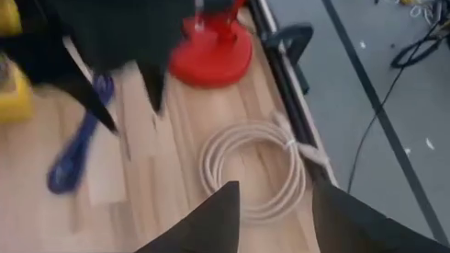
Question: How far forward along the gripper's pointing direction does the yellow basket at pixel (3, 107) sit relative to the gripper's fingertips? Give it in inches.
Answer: 8.7

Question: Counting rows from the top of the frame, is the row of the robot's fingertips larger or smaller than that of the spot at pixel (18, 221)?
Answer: smaller

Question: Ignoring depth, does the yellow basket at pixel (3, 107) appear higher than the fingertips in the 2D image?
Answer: yes

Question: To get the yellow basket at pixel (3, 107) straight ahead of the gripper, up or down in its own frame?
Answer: down

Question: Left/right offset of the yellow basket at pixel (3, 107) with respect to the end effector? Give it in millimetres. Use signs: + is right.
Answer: -283

